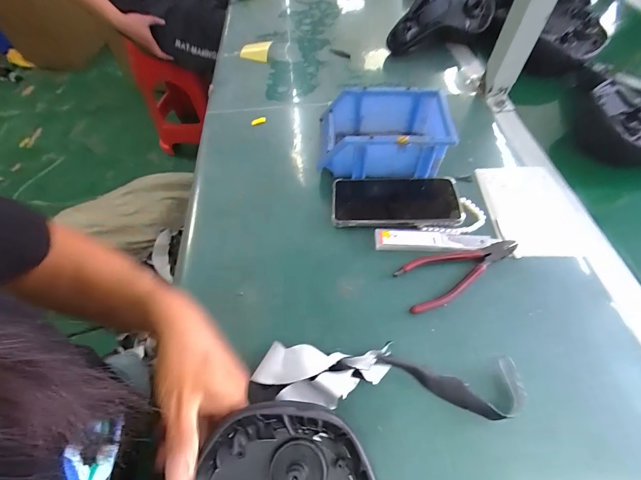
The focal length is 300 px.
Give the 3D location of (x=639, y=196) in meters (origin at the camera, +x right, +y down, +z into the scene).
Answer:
(0.526, -0.071, 0.483)

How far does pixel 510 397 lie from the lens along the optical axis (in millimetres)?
282

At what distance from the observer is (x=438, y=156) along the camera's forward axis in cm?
39.5

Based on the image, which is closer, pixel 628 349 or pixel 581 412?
pixel 581 412

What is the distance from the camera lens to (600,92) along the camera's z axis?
0.464 metres

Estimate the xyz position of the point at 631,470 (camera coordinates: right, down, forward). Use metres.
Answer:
(0.266, 0.197, 0.254)

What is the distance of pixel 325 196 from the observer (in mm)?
435

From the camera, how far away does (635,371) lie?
29.1cm

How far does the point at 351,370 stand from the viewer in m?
0.290

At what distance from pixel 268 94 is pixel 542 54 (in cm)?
54.2

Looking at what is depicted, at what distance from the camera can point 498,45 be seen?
0.489 m

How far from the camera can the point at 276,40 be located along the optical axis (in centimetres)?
74.3

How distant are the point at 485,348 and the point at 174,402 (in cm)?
28.5

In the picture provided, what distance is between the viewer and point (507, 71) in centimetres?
50.3

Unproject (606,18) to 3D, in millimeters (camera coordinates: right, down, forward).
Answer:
(1426, -1106, 1454)

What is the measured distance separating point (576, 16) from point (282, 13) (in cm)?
71.9

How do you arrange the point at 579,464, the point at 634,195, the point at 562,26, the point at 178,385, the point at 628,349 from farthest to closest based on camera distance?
1. the point at 562,26
2. the point at 634,195
3. the point at 628,349
4. the point at 579,464
5. the point at 178,385

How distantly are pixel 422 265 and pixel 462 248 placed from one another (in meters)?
0.058

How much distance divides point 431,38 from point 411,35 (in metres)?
0.048

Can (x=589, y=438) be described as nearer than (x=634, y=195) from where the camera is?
Yes

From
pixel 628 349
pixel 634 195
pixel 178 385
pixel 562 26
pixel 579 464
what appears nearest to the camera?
pixel 178 385

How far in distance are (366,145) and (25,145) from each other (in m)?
2.424

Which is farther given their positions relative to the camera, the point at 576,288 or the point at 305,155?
the point at 305,155
